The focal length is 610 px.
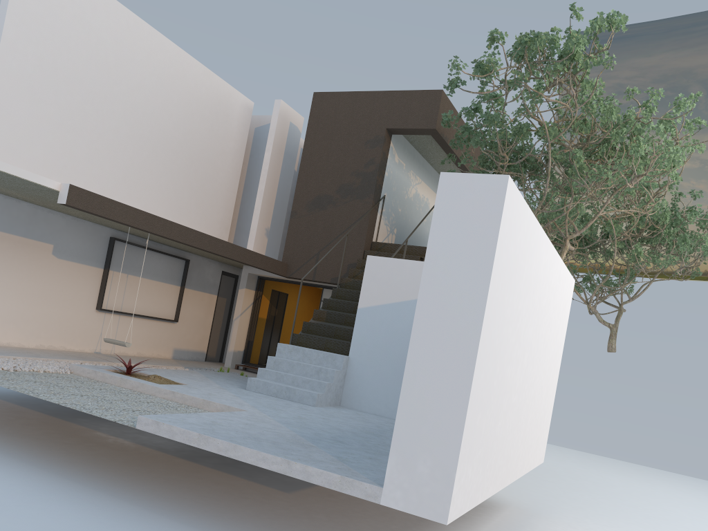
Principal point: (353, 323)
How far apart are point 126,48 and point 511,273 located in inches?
344

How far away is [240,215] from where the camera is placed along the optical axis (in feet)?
46.4

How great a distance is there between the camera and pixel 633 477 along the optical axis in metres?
12.6

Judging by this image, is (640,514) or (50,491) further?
(640,514)

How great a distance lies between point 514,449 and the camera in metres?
5.82

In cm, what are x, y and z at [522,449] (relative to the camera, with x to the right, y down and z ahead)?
(171, 128, 619)

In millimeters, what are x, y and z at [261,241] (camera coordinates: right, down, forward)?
(-1985, -1754, 13126)

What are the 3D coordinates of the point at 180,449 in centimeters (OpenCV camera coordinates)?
(-216, 158, 760)

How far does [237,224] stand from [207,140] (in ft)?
7.59

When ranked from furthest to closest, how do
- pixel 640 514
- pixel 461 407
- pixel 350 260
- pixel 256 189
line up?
1. pixel 256 189
2. pixel 350 260
3. pixel 640 514
4. pixel 461 407

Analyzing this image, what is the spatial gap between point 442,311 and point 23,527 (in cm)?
332

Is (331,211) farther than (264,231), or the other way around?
(264,231)

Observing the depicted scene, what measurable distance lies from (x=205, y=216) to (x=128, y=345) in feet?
14.4

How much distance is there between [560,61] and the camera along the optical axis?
7.44 metres

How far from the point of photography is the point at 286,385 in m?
8.58

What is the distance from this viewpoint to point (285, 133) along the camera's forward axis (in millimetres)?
13307

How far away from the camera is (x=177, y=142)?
458 inches

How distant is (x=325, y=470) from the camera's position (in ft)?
14.6

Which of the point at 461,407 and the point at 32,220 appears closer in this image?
the point at 461,407

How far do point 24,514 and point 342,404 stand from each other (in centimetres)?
491

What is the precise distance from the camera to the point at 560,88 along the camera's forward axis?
858 cm

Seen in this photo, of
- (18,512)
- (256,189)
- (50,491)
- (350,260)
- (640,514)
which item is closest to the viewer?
(18,512)

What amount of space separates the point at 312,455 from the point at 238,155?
32.3 feet
